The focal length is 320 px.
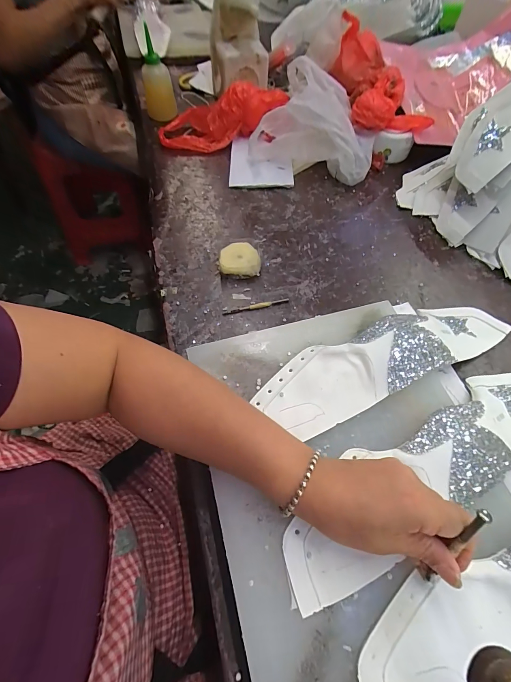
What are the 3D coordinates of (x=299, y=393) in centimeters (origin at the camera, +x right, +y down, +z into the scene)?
(4.8, 5.6, 34.3)

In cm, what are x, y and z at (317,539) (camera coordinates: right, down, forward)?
(5.4, 17.2, 28.1)

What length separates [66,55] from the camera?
958mm

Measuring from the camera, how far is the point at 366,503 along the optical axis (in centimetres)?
23.6

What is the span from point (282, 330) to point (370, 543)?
233 mm

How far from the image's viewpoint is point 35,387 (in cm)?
22.2

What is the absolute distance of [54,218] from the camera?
1.463 meters

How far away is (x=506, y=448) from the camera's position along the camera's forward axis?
1.055 ft

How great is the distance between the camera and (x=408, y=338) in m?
0.350

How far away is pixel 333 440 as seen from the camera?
0.326 m

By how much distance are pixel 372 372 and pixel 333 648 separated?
233mm

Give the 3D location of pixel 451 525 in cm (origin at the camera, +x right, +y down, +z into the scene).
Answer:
(13.7, 12.9, 22.4)

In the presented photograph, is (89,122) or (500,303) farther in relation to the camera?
(89,122)

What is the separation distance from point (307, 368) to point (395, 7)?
1.007m

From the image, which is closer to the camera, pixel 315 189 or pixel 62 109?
pixel 315 189

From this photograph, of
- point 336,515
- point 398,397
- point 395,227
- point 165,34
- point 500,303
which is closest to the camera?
point 336,515

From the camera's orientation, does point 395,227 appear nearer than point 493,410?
No

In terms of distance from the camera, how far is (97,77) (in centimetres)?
102.5

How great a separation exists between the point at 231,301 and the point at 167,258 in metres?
0.142

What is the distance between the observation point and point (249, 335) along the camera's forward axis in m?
0.393

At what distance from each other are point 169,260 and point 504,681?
1.770ft

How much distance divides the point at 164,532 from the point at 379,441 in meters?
0.303

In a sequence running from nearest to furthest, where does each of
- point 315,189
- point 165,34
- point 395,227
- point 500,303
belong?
point 500,303, point 395,227, point 315,189, point 165,34
